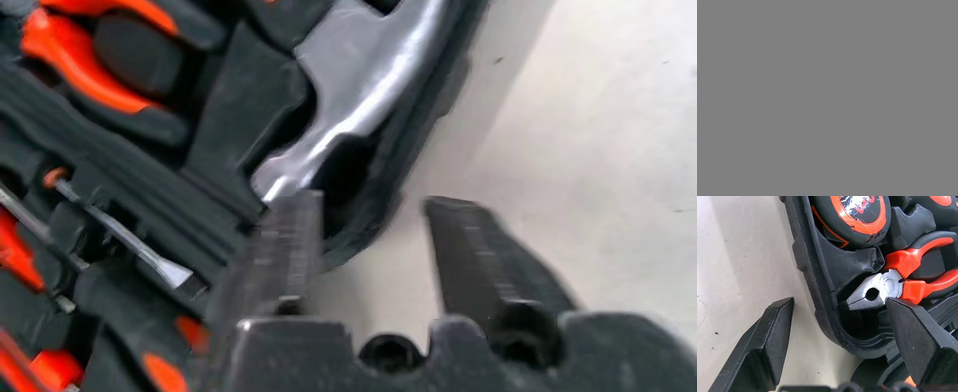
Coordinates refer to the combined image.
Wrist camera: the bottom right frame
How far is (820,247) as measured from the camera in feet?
0.273

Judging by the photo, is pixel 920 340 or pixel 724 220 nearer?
pixel 920 340

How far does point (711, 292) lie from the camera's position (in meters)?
0.088

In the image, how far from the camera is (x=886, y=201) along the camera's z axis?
0.104 m

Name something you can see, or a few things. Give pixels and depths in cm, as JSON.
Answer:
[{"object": "tape measure", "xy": [860, 212], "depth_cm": 9.3}]

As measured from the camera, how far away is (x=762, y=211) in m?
0.104

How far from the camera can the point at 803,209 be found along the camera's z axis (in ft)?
0.255

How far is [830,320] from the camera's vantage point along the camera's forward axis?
86mm

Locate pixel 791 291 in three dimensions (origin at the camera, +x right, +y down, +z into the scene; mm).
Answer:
(-24, -2, 108)

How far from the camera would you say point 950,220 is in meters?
0.137

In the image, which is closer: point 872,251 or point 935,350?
point 935,350

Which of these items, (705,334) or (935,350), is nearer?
(935,350)

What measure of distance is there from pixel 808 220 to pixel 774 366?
69mm

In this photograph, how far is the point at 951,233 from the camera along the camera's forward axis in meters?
0.129

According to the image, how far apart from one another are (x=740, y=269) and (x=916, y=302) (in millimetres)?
119

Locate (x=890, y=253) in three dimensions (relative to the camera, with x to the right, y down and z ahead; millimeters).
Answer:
(48, -31, 122)

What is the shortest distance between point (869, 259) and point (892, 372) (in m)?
0.081
